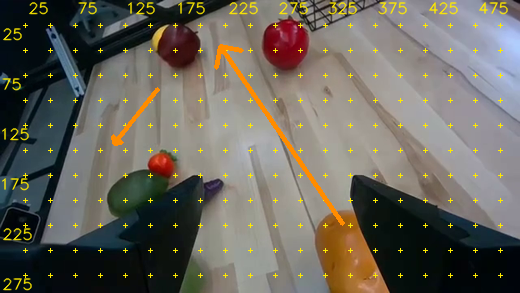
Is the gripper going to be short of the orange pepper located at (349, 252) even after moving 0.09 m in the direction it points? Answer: No.
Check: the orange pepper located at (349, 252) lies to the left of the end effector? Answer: No.
